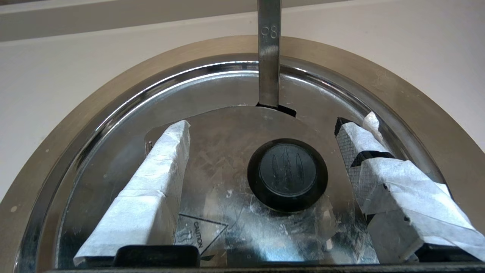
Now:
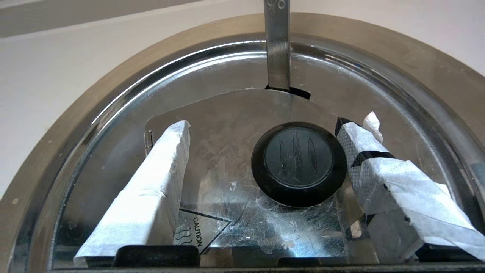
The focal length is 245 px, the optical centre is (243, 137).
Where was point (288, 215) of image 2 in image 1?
[278, 219]
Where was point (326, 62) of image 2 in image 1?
[310, 84]
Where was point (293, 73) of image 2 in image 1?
[281, 92]
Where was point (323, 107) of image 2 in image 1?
[307, 124]
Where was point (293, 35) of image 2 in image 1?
[281, 57]
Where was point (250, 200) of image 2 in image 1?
[245, 206]
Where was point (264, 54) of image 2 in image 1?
[255, 73]
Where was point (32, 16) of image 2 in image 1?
[24, 23]
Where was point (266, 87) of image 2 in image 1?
[257, 104]
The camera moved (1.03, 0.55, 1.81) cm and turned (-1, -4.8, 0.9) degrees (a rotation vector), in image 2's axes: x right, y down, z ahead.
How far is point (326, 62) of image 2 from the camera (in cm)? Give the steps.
Match in image 1: (310, 84)
Lens distortion: small
Without the rotation = (310, 84) rotated by (1, 4.8, -0.9) degrees = (332, 77)
Shift in y = 77 − 62 = 15 px
Pixels from centre = 77 − 137 = -60 px
Depth = (focal length × move down − pixels from centre × move ahead) / shift = (245 × 0.55 − (-60) × 1.81) / 15 = (134.75 − (-108.6)) / 15 = 243.35 / 15 = 16.2 cm
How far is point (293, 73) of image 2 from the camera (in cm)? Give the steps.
Match in image 1: (281, 92)
Lens distortion: small
Without the rotation = (281, 92) rotated by (1, 4.8, -0.9) degrees = (302, 86)
Shift in y = 86 − 73 = 13 px
Pixels from centre = 86 − 137 = -51 px
Depth = (focal length × move down − pixels from centre × move ahead) / shift = (245 × 0.55 − (-51) × 1.81) / 13 = (134.75 − (-92.31)) / 13 = 227.06 / 13 = 17.5 cm
